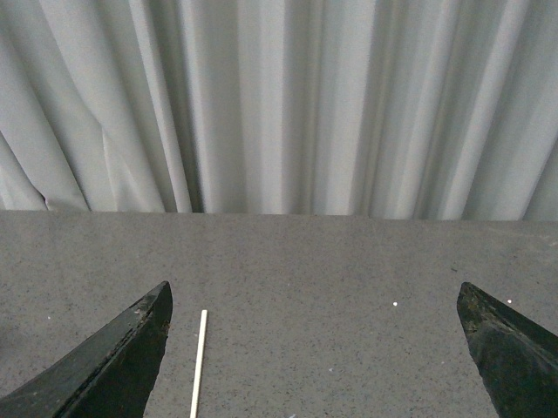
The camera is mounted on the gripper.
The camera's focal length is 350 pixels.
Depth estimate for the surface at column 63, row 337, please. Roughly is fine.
17 in
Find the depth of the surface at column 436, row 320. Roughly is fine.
18 in
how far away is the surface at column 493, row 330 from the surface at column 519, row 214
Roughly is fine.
30 in
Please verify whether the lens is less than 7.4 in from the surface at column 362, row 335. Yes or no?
No
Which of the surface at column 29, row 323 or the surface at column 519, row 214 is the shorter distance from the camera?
The surface at column 29, row 323
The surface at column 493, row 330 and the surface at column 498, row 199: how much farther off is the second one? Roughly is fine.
25 in
